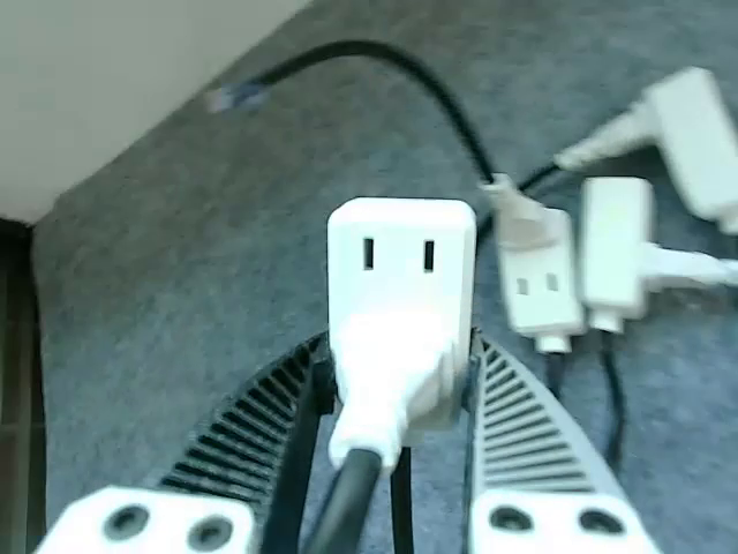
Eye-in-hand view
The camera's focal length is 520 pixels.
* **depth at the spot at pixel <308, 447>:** 10.4 centimetres
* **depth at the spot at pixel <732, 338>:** 19.0 centimetres
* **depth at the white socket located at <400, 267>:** 11.8 centimetres
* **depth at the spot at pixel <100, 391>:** 38.6 centimetres
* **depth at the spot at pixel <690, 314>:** 19.8 centimetres
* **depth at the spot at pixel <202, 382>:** 33.2 centimetres
